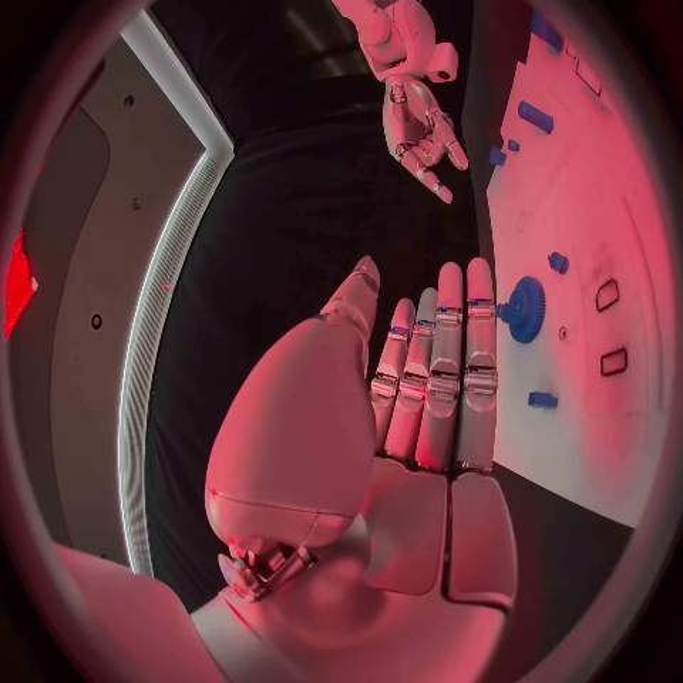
Input: Is the spot at pixel (x=310, y=245) or is the spot at pixel (x=177, y=272) the farther one from the camera?
Output: the spot at pixel (x=177, y=272)
Input: How far off is the spot at pixel (x=433, y=211) from whoever took this picture? No need to be exact. Say it as you would aloud.
Output: sixty-four centimetres
Input: What's the depth to the spot at pixel (x=293, y=214)? No need to be exact. Say it as you would aloud.
Output: seventy-nine centimetres
Input: Compute the depth of the spot at pixel (x=343, y=165) in camera coordinates. No need to be exact. Say it as you would aloud.
Output: seventy-nine centimetres
Input: Between the spot at pixel (x=330, y=124) and the spot at pixel (x=457, y=219), what's closest to the camera?
Output: the spot at pixel (x=457, y=219)
